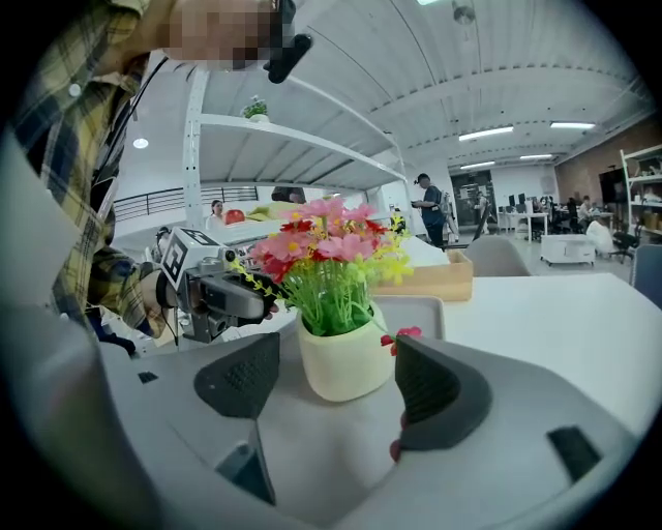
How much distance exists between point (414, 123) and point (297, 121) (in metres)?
2.89

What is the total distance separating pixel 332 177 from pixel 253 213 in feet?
2.86

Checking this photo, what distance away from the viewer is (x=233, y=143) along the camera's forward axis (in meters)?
0.51

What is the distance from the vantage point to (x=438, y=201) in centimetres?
238.5

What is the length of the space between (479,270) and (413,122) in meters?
3.29

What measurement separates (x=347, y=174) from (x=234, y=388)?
150.6cm

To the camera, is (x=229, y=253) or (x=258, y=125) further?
(x=258, y=125)

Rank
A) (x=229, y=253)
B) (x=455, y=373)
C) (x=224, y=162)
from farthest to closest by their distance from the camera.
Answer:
(x=224, y=162), (x=229, y=253), (x=455, y=373)

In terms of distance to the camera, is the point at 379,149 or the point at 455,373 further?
the point at 379,149

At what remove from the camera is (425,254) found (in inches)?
16.44

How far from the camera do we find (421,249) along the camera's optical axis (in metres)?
0.43

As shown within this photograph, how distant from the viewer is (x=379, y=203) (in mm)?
2081

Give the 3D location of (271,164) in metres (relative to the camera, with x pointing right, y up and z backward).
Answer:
(-0.376, 0.582, -0.824)

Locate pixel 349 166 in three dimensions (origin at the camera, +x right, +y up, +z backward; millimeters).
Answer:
(118, 727, -1101)

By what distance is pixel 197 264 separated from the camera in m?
0.18

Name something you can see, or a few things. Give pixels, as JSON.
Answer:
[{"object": "pot", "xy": [348, 363]}]

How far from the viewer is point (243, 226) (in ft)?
1.53

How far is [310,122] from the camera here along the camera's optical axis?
1.01 meters
